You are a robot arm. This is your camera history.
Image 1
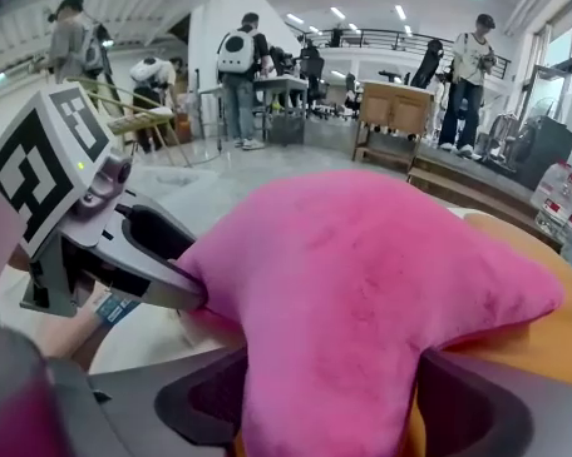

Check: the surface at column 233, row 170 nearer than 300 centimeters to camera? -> Yes.
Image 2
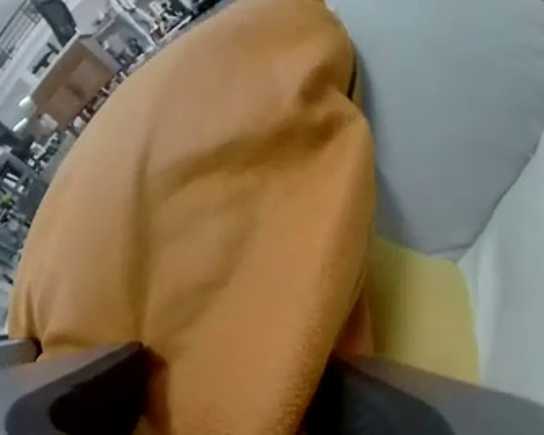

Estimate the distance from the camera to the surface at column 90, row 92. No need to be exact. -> 136 centimeters.
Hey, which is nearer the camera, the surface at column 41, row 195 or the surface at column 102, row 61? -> The surface at column 102, row 61.
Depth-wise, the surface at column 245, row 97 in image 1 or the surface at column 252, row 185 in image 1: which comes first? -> The surface at column 252, row 185 in image 1.
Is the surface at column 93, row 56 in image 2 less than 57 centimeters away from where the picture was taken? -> No.
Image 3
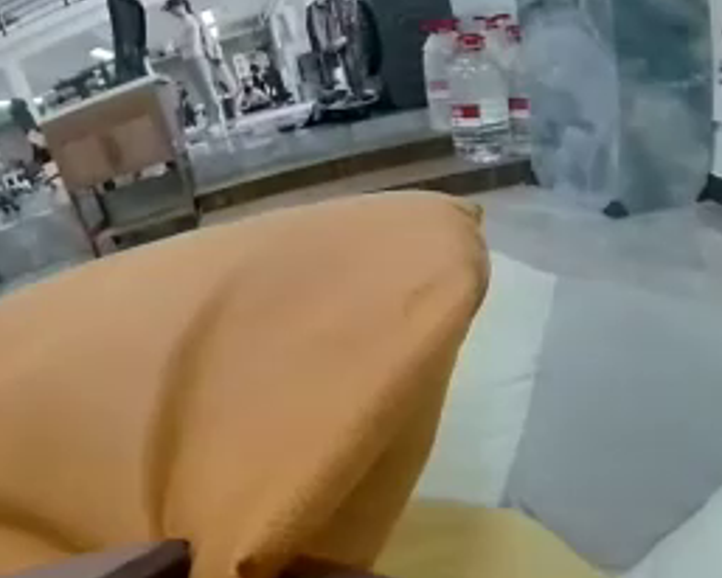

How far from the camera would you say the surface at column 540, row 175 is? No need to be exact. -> 189 centimeters.
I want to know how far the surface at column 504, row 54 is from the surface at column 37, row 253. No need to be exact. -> 270 centimeters.
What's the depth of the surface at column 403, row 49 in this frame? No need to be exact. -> 253 centimeters.
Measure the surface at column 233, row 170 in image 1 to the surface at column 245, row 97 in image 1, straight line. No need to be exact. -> 125 centimeters.
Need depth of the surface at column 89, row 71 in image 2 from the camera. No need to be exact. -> 127 centimeters.
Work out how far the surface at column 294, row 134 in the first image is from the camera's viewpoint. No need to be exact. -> 241 centimeters.
